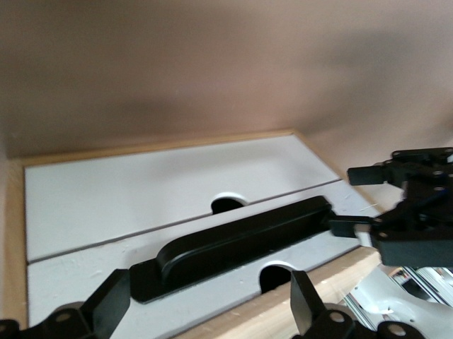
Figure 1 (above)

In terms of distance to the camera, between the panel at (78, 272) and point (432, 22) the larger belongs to point (432, 22).
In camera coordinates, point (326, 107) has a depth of 43 cm.
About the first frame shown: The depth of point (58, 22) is 20 cm.
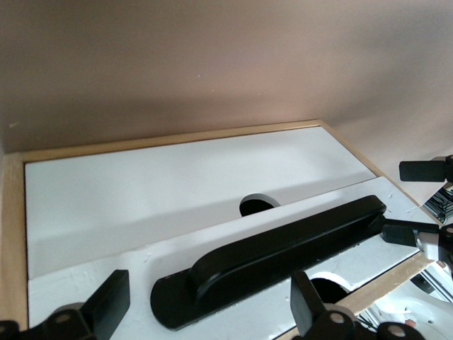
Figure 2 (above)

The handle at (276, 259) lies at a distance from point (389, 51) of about 32 cm.
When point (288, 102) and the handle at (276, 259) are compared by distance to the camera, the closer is the handle at (276, 259).
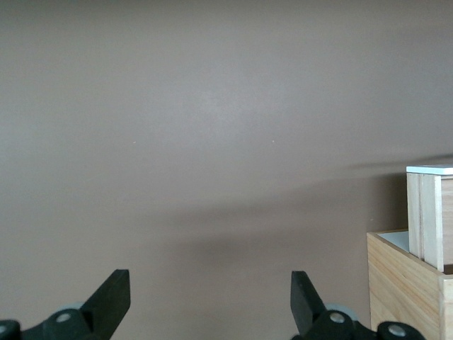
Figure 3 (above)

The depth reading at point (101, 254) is 57 cm.
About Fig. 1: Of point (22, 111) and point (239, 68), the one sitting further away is point (239, 68).
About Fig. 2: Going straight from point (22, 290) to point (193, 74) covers 20 cm.
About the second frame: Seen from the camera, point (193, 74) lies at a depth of 24 cm.
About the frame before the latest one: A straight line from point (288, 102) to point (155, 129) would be 16 cm long.
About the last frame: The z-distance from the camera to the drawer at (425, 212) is 41 cm.
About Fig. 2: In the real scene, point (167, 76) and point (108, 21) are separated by 6 cm, point to point.
